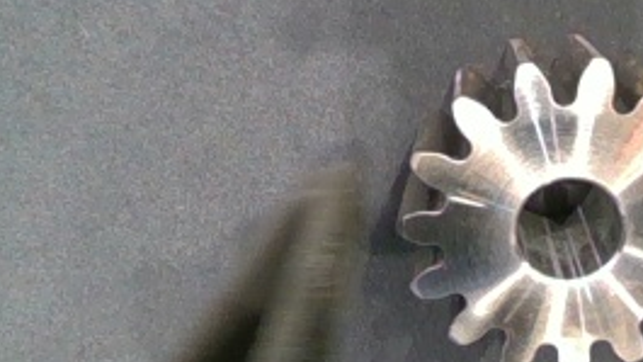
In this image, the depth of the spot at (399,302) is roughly 152 mm.
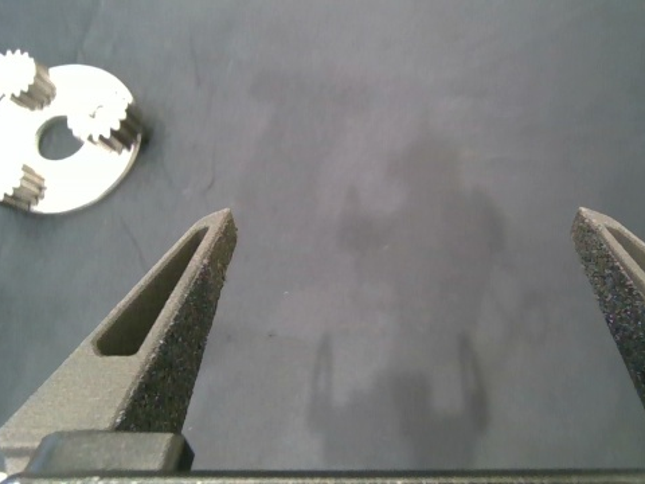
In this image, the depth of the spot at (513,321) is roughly 320 mm.
